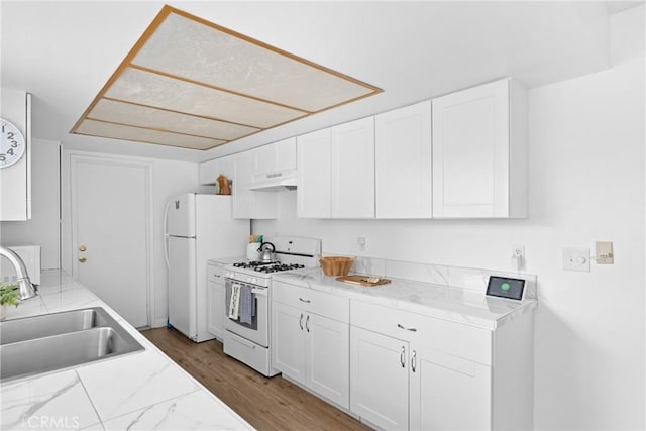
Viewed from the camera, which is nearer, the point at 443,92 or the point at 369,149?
the point at 443,92

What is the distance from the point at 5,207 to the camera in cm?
217

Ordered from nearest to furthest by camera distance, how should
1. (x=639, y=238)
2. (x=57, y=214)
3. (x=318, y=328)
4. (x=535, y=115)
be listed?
(x=639, y=238) < (x=535, y=115) < (x=318, y=328) < (x=57, y=214)

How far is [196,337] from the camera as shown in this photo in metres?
4.15

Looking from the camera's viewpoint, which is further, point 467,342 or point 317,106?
point 317,106

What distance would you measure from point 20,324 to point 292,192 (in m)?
2.69

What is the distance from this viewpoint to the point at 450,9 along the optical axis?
140 cm

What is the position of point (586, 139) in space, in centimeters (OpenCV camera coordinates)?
(146, -42, 208)

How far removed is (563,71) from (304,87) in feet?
4.64

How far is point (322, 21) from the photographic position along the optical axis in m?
1.47

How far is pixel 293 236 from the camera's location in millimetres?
4039

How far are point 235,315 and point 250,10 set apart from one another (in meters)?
2.79

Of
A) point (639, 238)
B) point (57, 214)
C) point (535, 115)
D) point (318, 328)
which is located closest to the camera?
point (639, 238)

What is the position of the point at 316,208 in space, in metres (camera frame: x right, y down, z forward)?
(-0.06, -0.06, 3.29)

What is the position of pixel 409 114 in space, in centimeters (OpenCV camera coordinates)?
(59, -69, 256)

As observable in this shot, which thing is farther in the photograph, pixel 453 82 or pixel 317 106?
pixel 317 106

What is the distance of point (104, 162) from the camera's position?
430cm

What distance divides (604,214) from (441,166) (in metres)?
0.90

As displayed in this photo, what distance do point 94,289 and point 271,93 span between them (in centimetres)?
340

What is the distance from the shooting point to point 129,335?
5.09 feet

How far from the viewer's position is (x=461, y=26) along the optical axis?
60.4 inches

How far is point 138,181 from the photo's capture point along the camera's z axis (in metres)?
4.56

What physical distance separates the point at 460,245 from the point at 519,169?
679 millimetres
